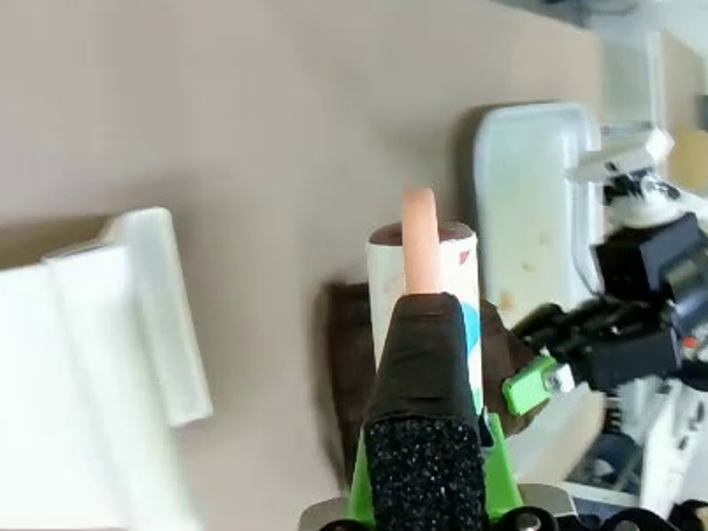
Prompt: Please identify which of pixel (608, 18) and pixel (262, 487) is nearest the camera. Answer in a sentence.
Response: In the comparison between pixel (608, 18) and pixel (262, 487), the closer to the camera is pixel (262, 487).

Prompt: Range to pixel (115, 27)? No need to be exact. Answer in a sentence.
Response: The distance between the camera and pixel (115, 27) comes out to 0.27 meters.

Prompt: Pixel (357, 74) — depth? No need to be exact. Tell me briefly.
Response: Measured from the camera, pixel (357, 74) is 0.41 meters away.

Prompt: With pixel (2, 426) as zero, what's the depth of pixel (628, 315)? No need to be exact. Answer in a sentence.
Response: Measured from the camera, pixel (628, 315) sits behind pixel (2, 426) by 0.15 meters.

